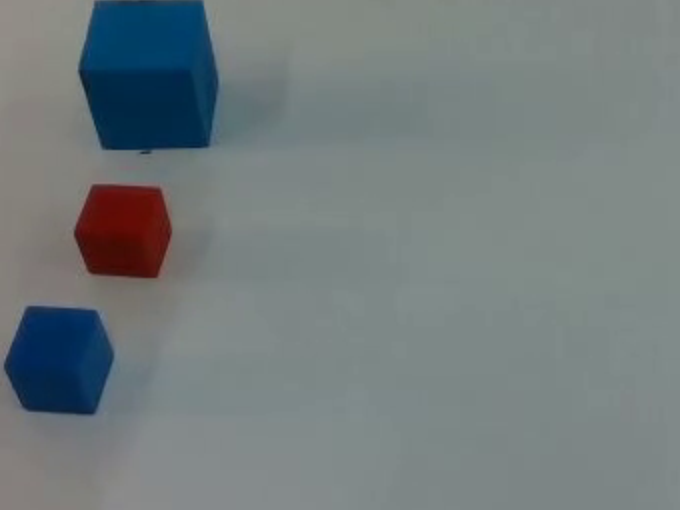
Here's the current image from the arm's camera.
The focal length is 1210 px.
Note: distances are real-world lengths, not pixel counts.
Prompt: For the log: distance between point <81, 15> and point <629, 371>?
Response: 350 millimetres

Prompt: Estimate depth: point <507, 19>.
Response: 627 millimetres

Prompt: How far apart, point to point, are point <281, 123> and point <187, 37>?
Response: 61 millimetres

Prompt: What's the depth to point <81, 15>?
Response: 651 millimetres

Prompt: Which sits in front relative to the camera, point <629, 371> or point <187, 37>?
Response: point <629, 371>

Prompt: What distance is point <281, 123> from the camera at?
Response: 585 millimetres

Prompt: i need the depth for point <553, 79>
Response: 593 millimetres

